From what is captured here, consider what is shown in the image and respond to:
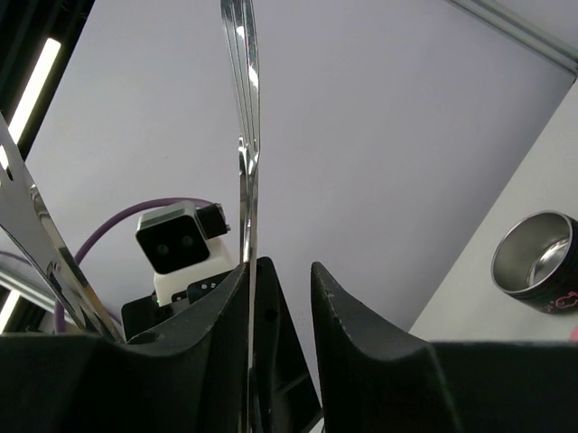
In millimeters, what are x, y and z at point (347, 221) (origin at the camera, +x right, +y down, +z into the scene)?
(130, 4, 791)

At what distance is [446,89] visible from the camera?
73.8 centimetres

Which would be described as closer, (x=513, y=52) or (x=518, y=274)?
(x=518, y=274)

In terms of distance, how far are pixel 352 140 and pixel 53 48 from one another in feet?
5.30

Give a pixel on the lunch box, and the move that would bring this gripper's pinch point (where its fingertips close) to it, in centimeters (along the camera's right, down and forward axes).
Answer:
(537, 262), offset (35.1, 4.1, 33.9)

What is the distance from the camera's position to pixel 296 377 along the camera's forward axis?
0.21 meters

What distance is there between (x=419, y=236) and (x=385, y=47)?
0.41 m

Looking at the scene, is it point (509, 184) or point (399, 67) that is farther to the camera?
point (399, 67)

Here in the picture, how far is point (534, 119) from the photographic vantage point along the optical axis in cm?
73.9

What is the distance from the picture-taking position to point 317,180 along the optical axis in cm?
78.0

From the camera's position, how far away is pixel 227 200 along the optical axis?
2.557ft

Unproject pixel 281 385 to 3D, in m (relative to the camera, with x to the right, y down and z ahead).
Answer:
(-0.004, 0.091, 0.192)

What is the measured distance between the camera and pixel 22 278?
812 mm

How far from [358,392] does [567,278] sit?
0.44 meters

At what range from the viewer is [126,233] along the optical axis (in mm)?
811

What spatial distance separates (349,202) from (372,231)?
0.08m

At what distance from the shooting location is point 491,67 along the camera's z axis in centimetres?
72.7
